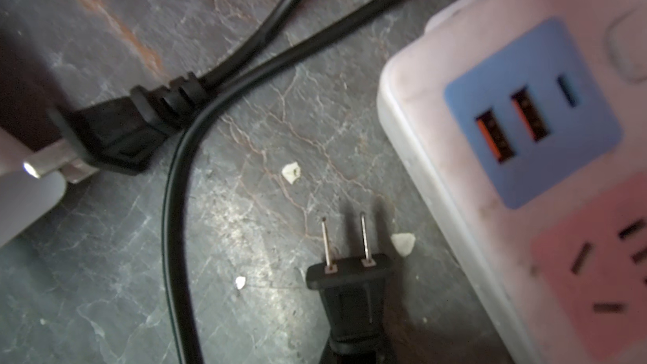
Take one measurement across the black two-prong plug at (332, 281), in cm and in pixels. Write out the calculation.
Real span ~ 2.5 cm
Opposite edges: (305, 278), (384, 288)
Apparent span = sqrt((384 - 305)**2 + (288 - 278)**2) = 80 px
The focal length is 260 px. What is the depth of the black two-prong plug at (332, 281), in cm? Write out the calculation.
Depth = focal length * real span / apparent span = 260 * 2.5 / 80 = 8.1 cm
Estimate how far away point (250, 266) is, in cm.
10.0
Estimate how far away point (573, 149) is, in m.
0.065
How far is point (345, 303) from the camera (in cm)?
8.3
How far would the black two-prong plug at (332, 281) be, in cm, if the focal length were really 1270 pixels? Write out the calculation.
Depth = focal length * real span / apparent span = 1270 * 2.5 / 80 = 39.7 cm
